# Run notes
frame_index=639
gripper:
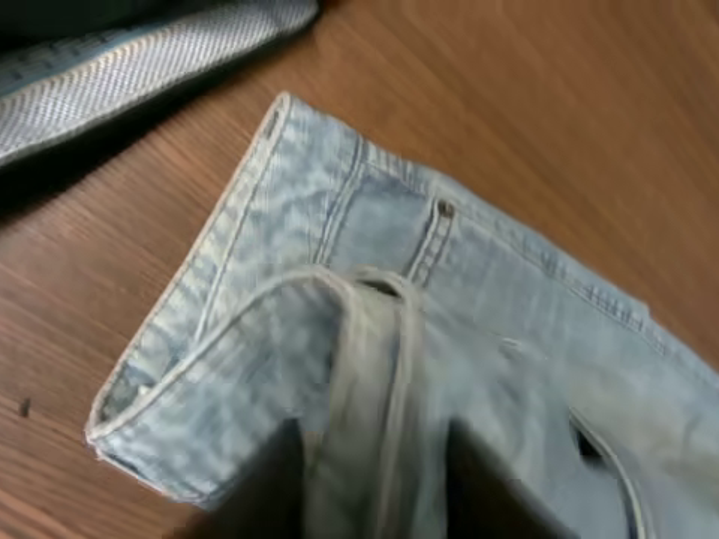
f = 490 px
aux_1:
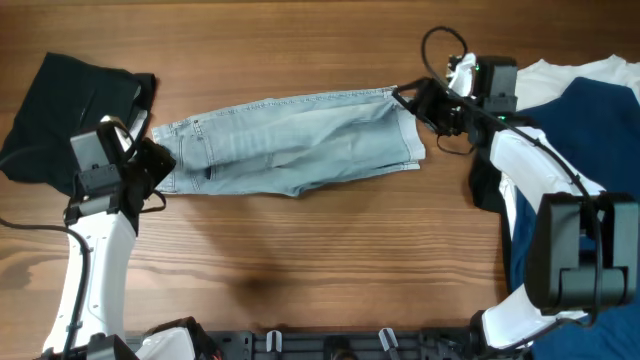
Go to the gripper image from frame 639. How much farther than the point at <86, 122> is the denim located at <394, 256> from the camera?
~61 mm.
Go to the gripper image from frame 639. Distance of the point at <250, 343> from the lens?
~199 mm.
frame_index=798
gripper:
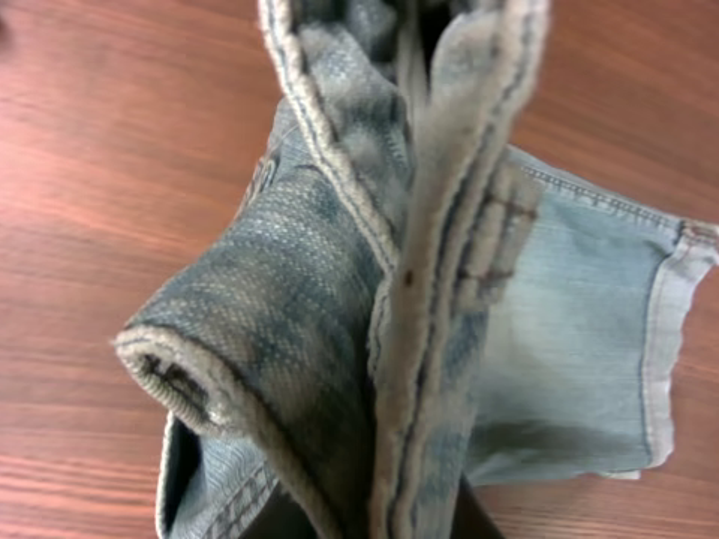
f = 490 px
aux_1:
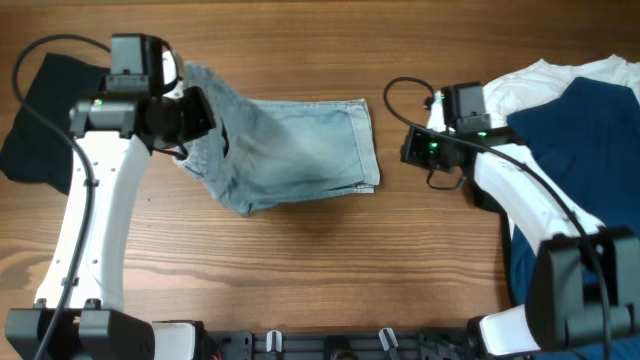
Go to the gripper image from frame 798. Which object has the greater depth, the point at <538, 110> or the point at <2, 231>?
The point at <538, 110>.
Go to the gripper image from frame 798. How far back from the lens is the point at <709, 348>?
~382 mm.
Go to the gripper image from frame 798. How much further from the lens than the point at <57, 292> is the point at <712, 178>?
~112 mm.
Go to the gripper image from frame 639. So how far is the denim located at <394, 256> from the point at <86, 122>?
~136 mm.
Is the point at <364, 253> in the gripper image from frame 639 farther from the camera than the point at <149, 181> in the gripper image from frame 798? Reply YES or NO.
NO.
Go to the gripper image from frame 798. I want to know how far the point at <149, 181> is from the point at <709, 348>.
~430 mm.
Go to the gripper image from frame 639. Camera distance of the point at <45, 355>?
~175 mm.
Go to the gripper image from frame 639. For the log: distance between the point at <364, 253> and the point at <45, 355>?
~131 mm.
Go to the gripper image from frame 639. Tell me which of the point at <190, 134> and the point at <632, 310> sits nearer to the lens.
The point at <190, 134>.
